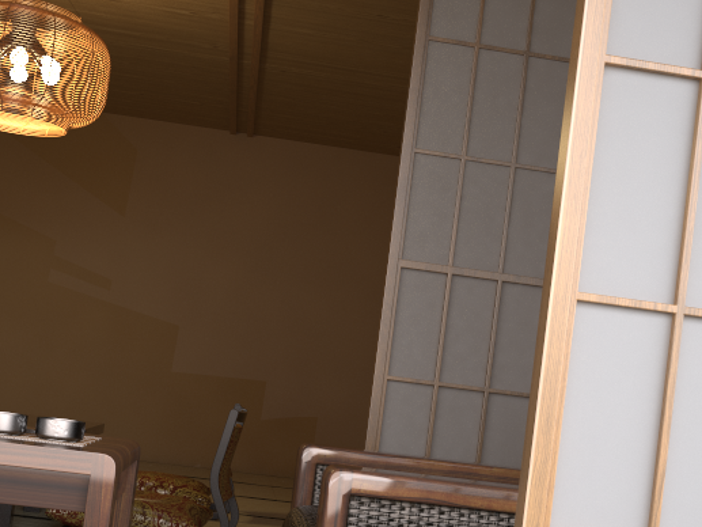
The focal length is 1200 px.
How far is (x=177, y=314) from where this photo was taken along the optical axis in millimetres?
8909

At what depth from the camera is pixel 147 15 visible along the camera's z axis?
6471 millimetres

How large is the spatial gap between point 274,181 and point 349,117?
1.15 m

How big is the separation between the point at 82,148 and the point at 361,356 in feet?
8.38

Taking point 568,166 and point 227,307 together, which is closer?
point 568,166

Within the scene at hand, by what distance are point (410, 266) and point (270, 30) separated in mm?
3607

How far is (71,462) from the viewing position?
195cm

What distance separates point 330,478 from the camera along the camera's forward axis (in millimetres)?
1866

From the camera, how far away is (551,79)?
12.3ft

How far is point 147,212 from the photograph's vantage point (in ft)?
29.4

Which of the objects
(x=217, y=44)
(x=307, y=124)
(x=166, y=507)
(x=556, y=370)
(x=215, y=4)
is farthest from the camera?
(x=307, y=124)

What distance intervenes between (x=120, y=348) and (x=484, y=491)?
23.7 ft

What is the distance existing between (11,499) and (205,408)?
22.8 ft

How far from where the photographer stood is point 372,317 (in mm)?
9044

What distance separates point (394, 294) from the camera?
10.1 feet

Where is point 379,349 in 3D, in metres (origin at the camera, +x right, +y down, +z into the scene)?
(0.07, 0.22, 3.06)

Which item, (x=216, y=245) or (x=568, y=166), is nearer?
(x=568, y=166)

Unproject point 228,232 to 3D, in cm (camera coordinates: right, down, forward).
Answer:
(-90, -22, 901)

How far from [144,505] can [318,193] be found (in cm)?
487

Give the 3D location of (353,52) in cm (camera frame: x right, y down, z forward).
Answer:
(2, -114, 663)

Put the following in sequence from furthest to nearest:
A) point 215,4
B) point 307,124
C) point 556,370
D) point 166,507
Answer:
point 307,124, point 215,4, point 166,507, point 556,370

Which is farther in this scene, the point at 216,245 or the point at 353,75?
the point at 216,245

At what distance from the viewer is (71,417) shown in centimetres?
876
